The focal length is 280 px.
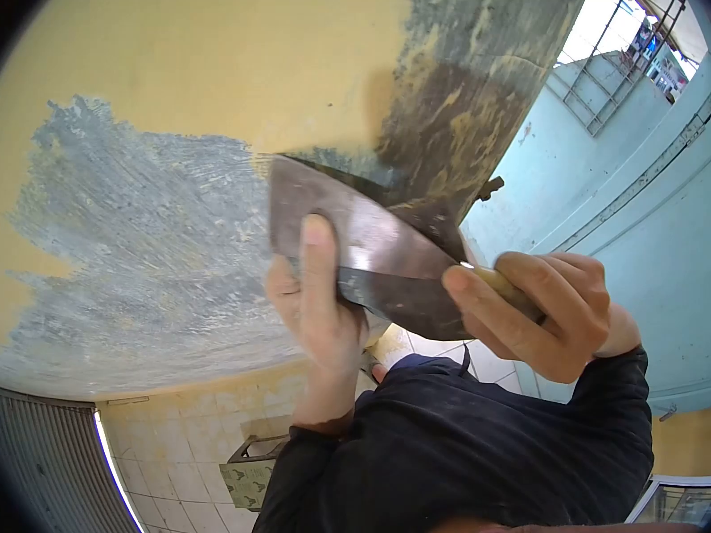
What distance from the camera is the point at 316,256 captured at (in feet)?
0.529

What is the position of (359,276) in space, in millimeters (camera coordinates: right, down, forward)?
(2, 6, 180)

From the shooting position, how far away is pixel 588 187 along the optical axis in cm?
82.3

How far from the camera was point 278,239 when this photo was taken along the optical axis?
0.578 feet

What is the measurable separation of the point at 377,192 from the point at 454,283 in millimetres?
97

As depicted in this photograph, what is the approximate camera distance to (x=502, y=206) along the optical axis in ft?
4.739

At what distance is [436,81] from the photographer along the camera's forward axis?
11.7 cm

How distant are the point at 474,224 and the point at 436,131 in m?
1.846

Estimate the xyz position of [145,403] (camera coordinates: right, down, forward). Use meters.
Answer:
(-1.462, 0.927, 1.287)

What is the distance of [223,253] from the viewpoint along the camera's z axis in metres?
0.208

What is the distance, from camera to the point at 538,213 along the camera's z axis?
3.866 feet

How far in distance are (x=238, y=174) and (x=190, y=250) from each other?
0.087 metres

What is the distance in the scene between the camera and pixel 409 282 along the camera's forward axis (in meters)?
0.176

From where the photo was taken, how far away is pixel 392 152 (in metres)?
0.164

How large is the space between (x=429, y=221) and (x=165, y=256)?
19.3 cm

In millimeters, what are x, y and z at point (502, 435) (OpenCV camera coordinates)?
(149, 178, 215)

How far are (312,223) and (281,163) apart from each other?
3.9cm

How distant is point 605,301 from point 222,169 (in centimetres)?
22.6
